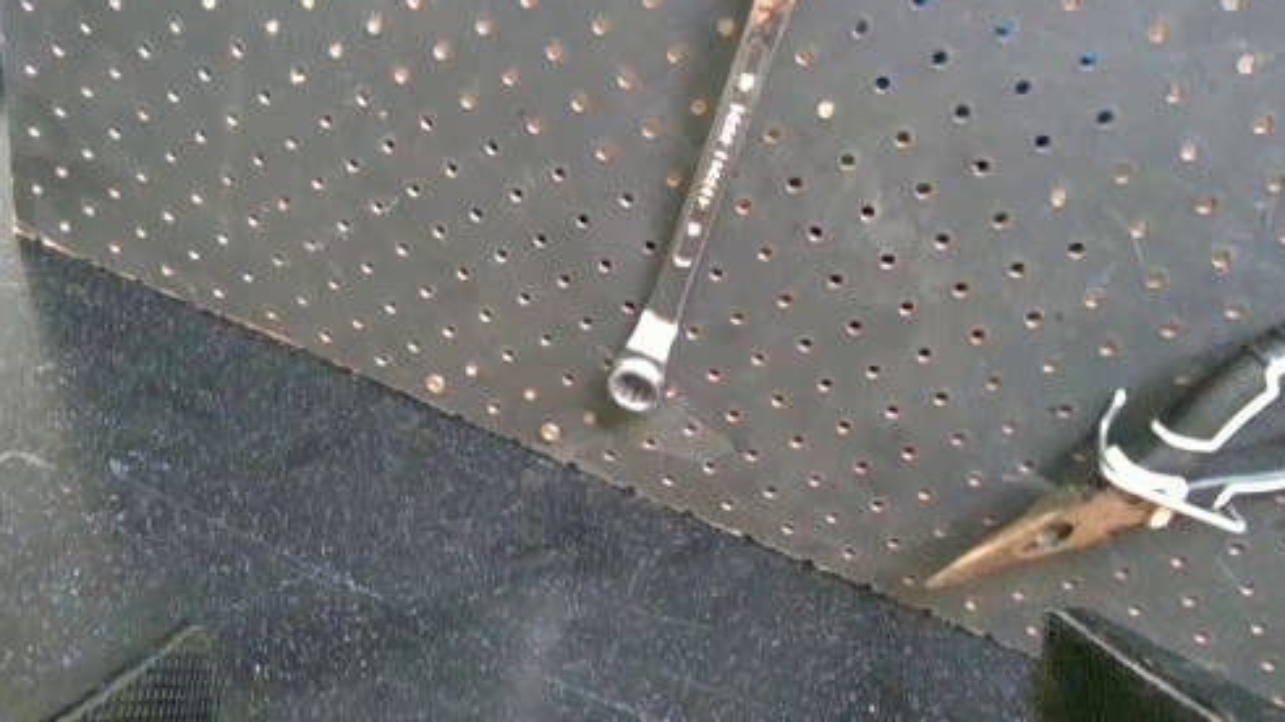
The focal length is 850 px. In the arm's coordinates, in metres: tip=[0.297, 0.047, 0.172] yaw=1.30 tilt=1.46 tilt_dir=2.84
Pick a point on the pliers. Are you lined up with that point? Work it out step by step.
Pliers: at (1210, 404)
Going straight down, the gripper lands: below the image
Gap right in the image ≈ 0.179 m
Gap up in the image ≈ 0.148 m
Image right, in the arm's axes = (cos(yaw), sin(yaw)) = (cos(1.30), sin(1.30)) = (0.267, 0.964)
Image up, in the arm's axes = (-sin(yaw), cos(yaw)) = (-0.964, 0.267)
Move = gap right · image right + gap up · image up = 0.179 · (0.267, 0.964) + 0.148 · (-0.964, 0.267) = (-0.095, 0.212) m
Target = tip + move = (0.297, 0.047) + (-0.095, 0.212) = (0.202, 0.259) m
Length of the move = √((-0.095)² + 0.212²) = 0.232 m
Lined up (within 0.02 m)? 0.232 ≥ 0.02, so no
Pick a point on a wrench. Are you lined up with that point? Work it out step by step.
Wrench: at (715, 153)
Going straight down, the gripper lands: below the image
Gap right in the image ≈ 0.023 m
Gap up in the image ≈ 0.197 m
Image right, in the arm's axes = (cos(yaw), sin(yaw)) = (cos(1.30), sin(1.30)) = (0.267, 0.964)
Image up, in the arm's axes = (-sin(yaw), cos(yaw)) = (-0.964, 0.267)
Move = gap right · image right + gap up · image up = 0.023 · (0.267, 0.964) + 0.197 · (-0.964, 0.267) = (-0.184, 0.075) m
Target = tip + move = (0.297, 0.047) + (-0.184, 0.075) = (0.113, 0.122) m
Length of the move = √((-0.184)² + 0.075²) = 0.199 m
Lined up (within 0.02 m)? 0.199 ≥ 0.02, so no
